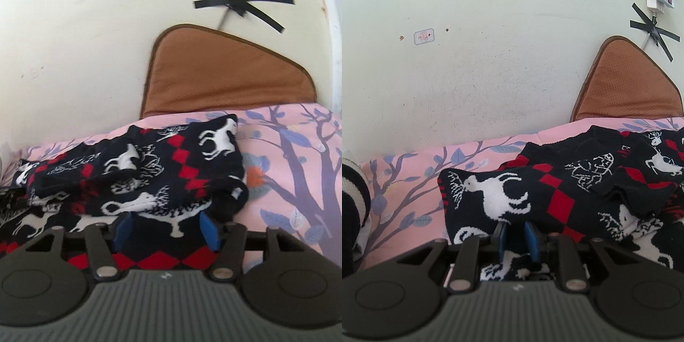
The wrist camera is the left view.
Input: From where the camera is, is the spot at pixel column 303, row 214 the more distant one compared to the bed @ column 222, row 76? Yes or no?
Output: no
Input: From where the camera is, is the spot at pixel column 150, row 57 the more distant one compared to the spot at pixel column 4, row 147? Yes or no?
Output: no
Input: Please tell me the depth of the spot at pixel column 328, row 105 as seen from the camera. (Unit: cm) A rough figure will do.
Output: Looks like 32 centimetres.
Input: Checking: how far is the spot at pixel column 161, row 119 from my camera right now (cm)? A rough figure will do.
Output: 34 centimetres, roughly.
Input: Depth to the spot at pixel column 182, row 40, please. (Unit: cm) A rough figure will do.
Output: 29 centimetres from the camera.
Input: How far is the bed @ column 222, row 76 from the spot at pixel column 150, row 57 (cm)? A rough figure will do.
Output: They're about 13 centimetres apart.
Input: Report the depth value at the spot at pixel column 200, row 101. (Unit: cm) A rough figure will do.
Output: Roughly 33 centimetres from the viewpoint.
